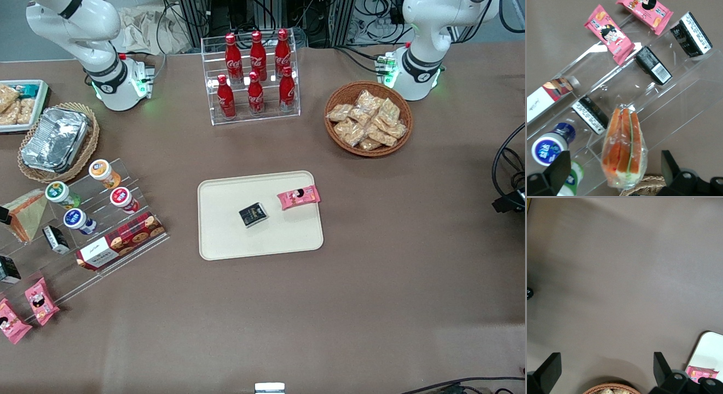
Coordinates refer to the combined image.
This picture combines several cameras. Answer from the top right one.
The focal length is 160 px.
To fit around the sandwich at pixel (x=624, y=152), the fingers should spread 2.4 inches.
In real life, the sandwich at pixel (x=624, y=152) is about 4.7 inches long.
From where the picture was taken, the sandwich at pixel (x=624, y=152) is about 7.7 inches away.
